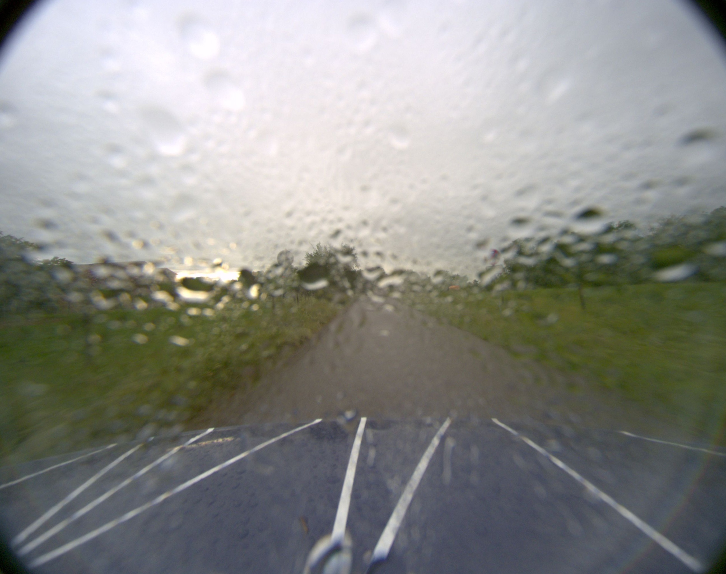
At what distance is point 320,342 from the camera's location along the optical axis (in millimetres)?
8280

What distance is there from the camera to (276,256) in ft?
29.1

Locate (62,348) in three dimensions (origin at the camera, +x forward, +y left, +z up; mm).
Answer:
(7382, 8759, -1693)

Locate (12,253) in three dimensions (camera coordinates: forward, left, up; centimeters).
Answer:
(2243, 3094, 320)

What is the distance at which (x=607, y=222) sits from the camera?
71.6 meters

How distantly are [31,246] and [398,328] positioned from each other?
40.8 metres

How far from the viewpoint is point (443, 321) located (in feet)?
39.6

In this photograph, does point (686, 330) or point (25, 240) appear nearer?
point (686, 330)

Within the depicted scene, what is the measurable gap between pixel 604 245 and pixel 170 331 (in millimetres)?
93365

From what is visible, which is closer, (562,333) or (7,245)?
(562,333)

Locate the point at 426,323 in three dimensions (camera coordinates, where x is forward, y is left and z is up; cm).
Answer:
(1193, -291, -155)

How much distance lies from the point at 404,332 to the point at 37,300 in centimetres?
3946

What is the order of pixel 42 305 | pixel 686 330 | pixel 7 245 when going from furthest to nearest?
1. pixel 42 305
2. pixel 7 245
3. pixel 686 330

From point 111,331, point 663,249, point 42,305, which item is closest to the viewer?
point 111,331

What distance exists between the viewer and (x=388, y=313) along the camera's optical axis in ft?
52.6

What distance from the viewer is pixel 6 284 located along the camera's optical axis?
24478 mm

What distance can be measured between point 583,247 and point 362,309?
7728cm

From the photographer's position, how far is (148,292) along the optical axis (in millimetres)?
37885

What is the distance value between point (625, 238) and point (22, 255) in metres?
108

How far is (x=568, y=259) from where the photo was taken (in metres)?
63.1

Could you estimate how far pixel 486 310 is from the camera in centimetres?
1180

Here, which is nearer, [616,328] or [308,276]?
[616,328]

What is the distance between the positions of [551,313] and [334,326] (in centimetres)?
824
